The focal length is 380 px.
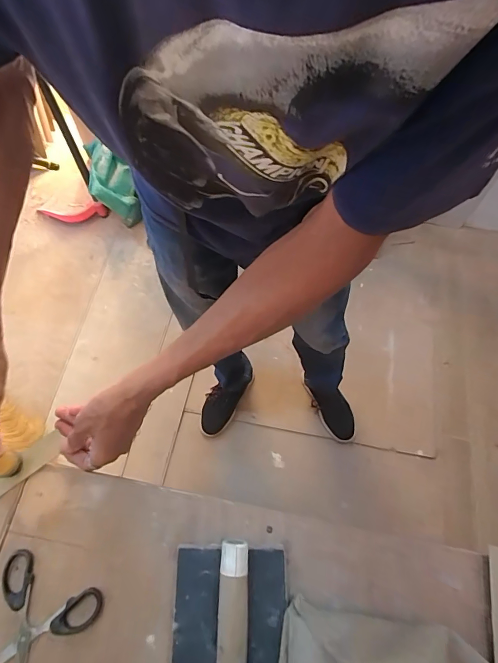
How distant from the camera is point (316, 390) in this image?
1.281 m

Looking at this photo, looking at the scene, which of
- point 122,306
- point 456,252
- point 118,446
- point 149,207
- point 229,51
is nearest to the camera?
point 229,51

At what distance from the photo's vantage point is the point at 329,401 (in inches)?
50.36

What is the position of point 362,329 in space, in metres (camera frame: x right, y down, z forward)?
(0.443, -0.007, 1.499)

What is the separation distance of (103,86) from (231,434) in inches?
44.94

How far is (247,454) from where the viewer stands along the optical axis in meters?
1.243

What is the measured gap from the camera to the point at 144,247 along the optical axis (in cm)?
160.2

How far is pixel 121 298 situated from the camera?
1.495 metres

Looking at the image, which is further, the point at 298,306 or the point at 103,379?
the point at 103,379

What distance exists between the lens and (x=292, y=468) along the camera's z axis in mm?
1258

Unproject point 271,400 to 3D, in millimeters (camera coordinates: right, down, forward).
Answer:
(81, 250, 1356)

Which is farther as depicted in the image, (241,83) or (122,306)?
(122,306)

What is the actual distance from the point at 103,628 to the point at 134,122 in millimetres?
473

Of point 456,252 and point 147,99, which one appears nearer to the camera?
point 147,99

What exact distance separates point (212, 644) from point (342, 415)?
99.9 cm

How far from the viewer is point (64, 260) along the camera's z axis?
1.444 m

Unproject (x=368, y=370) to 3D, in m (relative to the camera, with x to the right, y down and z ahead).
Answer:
(0.456, 0.150, 1.453)

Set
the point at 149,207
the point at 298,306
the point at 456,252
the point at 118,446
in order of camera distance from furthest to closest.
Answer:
the point at 456,252
the point at 149,207
the point at 118,446
the point at 298,306

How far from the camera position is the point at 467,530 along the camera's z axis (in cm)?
128.5

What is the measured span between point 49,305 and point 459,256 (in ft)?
6.235

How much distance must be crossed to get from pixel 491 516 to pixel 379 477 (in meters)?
0.448

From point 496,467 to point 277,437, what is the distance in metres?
0.897

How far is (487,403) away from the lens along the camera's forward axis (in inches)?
58.81
